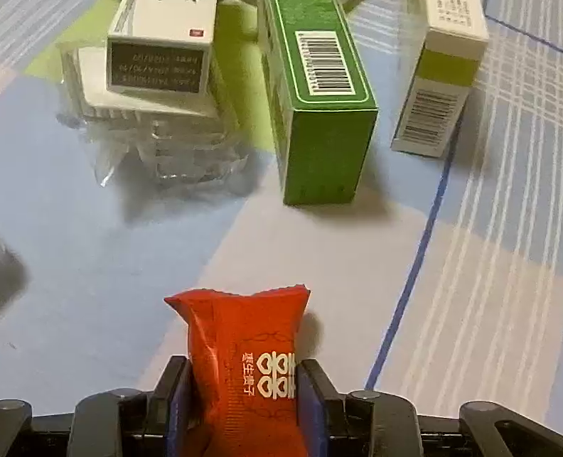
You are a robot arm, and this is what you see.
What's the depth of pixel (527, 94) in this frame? about 0.274 m
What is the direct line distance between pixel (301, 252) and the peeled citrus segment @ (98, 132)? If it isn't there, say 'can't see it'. can't see it
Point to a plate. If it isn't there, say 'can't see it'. can't see it
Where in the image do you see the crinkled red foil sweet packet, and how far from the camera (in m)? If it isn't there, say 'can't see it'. (248, 379), 0.133 m
